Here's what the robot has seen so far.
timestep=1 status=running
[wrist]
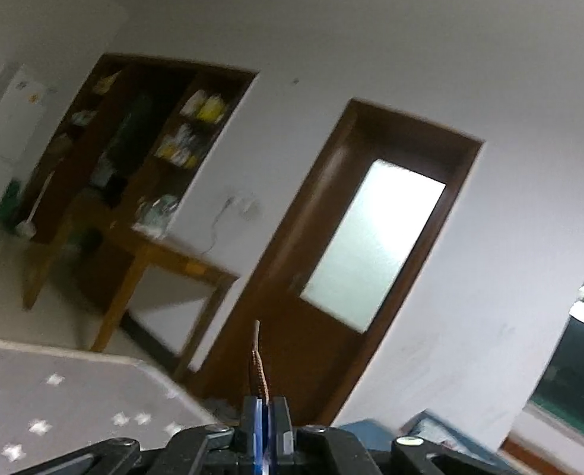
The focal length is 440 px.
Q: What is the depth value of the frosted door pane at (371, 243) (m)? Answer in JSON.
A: {"result_m": 2.6}
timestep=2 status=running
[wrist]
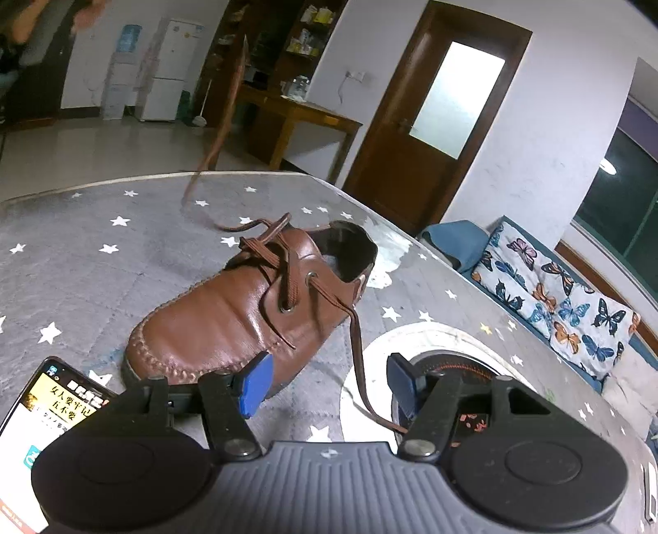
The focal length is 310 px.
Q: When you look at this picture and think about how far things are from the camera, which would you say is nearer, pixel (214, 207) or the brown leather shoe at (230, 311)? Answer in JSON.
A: {"result": "brown leather shoe at (230, 311)"}
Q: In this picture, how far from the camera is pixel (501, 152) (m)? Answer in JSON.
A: {"result_m": 1.6}
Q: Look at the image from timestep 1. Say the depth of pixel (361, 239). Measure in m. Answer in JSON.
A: {"result_m": 2.6}
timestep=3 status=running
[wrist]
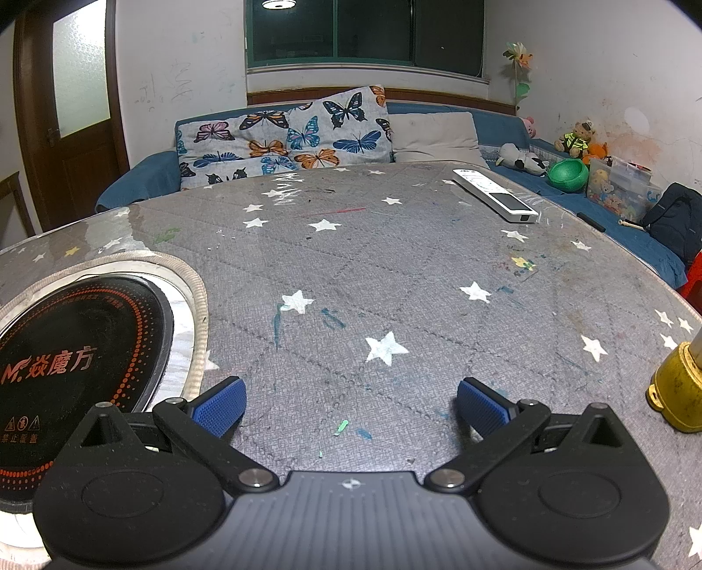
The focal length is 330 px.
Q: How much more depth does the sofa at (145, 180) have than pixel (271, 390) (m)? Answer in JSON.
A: {"result_m": 0.9}
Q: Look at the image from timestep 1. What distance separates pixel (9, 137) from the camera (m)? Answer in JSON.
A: {"result_m": 3.4}
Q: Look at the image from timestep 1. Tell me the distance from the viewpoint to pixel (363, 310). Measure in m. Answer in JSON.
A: {"result_m": 2.5}
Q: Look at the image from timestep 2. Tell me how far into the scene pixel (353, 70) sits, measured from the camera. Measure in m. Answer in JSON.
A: {"result_m": 2.1}
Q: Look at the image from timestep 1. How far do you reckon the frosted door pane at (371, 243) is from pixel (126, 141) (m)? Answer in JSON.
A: {"result_m": 2.9}
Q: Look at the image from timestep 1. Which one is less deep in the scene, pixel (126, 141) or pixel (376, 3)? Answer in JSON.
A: {"result": "pixel (376, 3)"}
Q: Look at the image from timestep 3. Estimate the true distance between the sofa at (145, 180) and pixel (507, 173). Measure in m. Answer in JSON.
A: {"result_m": 1.9}
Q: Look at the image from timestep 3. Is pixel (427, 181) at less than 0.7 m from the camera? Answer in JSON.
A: {"result": true}
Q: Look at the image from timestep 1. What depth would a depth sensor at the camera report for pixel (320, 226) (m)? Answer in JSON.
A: {"result_m": 2.7}
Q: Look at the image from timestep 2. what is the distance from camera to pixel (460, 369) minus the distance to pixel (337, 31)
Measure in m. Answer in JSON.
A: {"result_m": -1.7}
